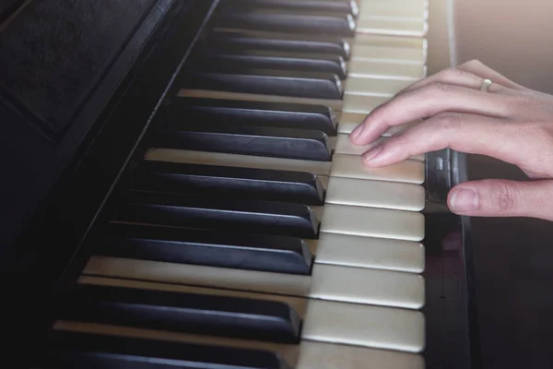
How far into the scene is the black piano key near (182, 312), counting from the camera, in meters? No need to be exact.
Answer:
around 0.36 m
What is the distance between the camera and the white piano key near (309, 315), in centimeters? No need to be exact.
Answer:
around 37 cm
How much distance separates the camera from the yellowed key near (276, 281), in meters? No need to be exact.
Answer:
around 0.38 m
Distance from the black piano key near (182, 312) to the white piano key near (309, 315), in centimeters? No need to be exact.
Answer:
around 5 cm
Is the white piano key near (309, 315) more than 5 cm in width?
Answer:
no
